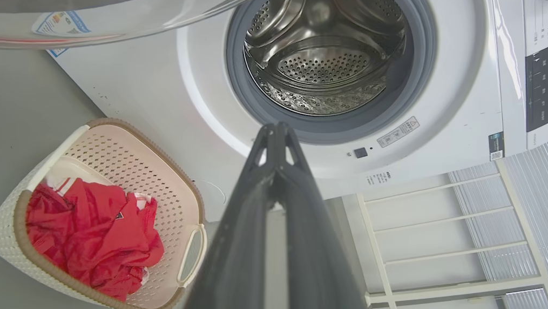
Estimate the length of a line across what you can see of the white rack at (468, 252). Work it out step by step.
Actual size ≈ 99.3 cm
Endpoints: (379, 274), (533, 237)
Size in pixels = √((533 - 379)² + (274 - 237)²) = 158 px
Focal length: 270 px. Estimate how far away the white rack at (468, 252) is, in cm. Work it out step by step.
Depth = focal length · actual size / size in pixels = 270 · 99.3 / 158 = 169.7 cm
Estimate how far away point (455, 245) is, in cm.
167.9
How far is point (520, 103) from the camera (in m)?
0.433
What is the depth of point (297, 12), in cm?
76.6
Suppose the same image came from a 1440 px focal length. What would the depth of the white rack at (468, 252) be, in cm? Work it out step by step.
Depth = focal length · actual size / size in pixels = 1440 · 99.3 / 158 = 905.0 cm
